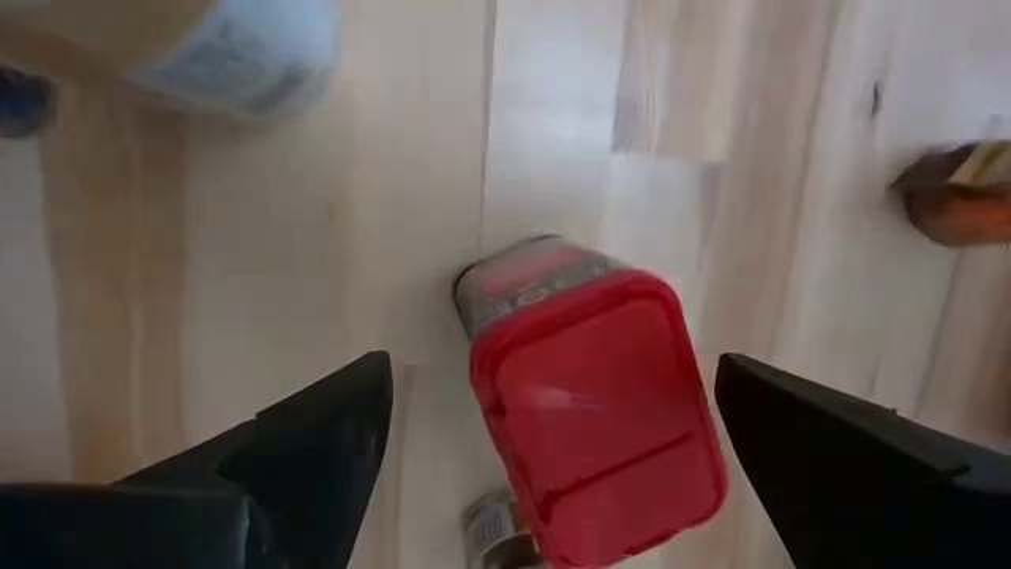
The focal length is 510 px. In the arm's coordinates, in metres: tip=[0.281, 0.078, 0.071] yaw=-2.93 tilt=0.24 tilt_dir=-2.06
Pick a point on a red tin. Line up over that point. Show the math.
Red tin: pixel (593, 411)
Going straight down, the gripper lands at: (562, 374)
Offset right in the picture ≈ 0.007 m
Offset up in the picture ≈ -0.009 m
Picture right, in the arm's axes = (cos(yaw), sin(yaw)) = (cos(-2.93), sin(-2.93)) = (-0.978, -0.210)
Picture up, in the arm's axes = (-sin(yaw), cos(yaw)) = (0.210, -0.978)
Move = offset right · picture right + offset up · picture up = 0.007 · (-0.978, -0.210) + (-0.009) · (0.210, -0.978) = (-0.009, 0.007) m
New position = tip + move = (0.281, 0.078) + (-0.009, 0.007) = (0.272, 0.085) m
Length of the move = √((-0.009)² + 0.007²) = 0.011 m
Lined up to begin with (within 0.02 m)? 0.011 < 0.02, so yes
